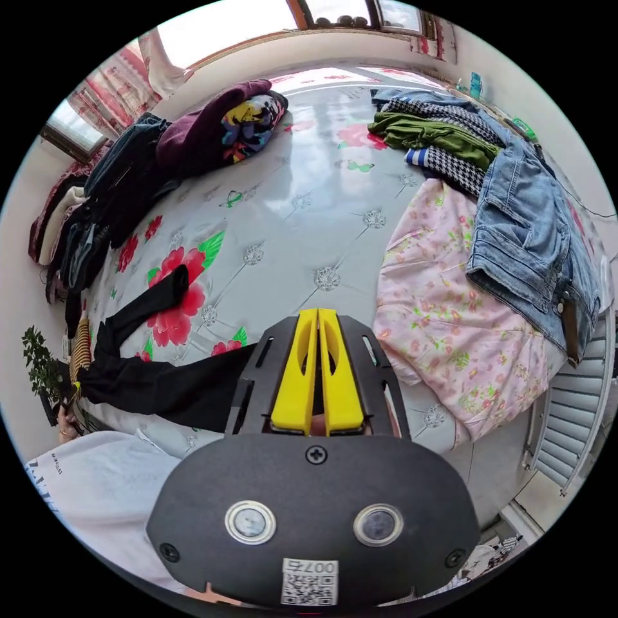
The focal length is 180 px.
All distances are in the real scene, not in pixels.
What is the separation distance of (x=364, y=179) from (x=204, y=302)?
1.215ft

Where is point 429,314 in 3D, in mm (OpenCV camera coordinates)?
(161, 1, 208)

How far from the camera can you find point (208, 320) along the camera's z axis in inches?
11.21

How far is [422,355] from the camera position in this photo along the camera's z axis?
175 millimetres

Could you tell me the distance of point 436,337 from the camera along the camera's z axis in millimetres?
194

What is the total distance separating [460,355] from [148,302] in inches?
23.74

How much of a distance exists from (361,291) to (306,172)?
272mm

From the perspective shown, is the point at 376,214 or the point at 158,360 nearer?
the point at 376,214

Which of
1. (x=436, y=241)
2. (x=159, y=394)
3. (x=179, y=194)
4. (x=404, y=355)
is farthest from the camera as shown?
(x=179, y=194)

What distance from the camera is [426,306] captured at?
0.698 feet

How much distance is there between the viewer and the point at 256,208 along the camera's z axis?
0.304 m

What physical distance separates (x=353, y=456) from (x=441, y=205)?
0.370 m

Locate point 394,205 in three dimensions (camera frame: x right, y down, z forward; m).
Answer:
(0.146, -0.184, 0.253)

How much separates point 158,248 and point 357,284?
0.502m

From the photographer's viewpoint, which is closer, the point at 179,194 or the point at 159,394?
the point at 159,394

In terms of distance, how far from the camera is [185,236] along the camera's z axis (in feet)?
1.116

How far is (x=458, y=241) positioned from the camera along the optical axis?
20.6 centimetres

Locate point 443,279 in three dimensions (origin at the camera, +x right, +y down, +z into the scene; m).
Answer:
(0.193, -0.049, 0.211)

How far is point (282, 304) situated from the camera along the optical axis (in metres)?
0.262

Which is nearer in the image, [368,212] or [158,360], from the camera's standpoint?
[368,212]

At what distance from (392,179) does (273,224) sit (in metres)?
0.240

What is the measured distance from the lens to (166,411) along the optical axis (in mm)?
263

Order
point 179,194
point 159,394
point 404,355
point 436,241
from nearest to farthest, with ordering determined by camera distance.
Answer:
point 404,355, point 436,241, point 159,394, point 179,194
